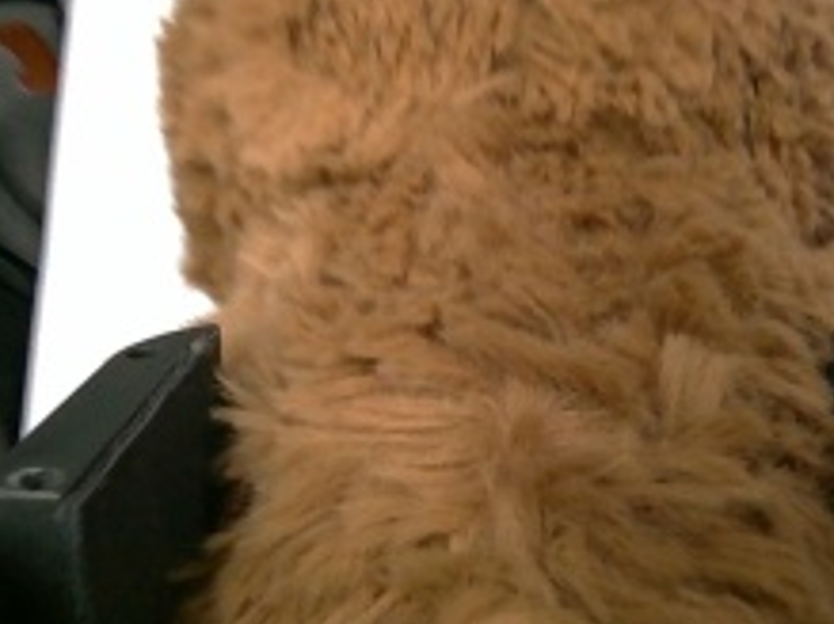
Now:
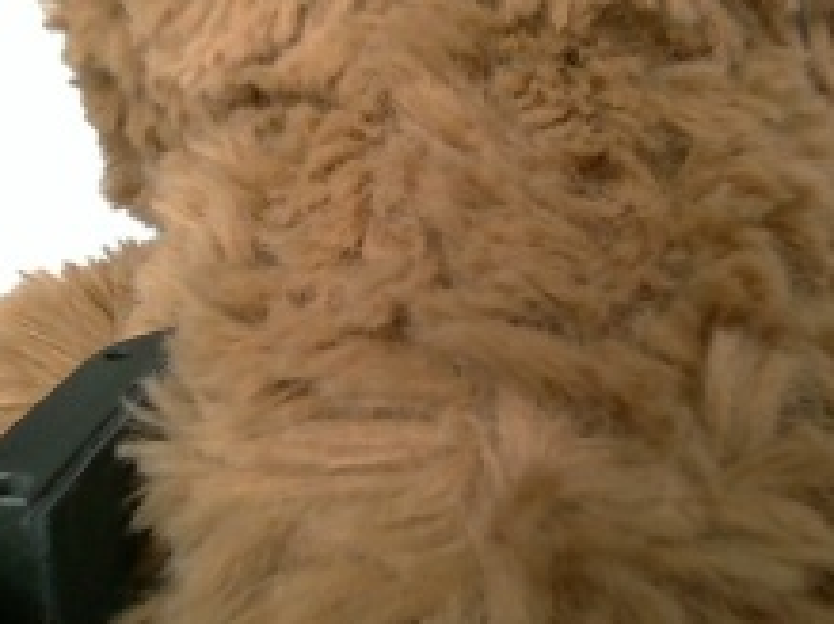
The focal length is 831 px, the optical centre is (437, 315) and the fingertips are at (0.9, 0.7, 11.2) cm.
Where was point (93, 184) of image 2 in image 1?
[171, 263]
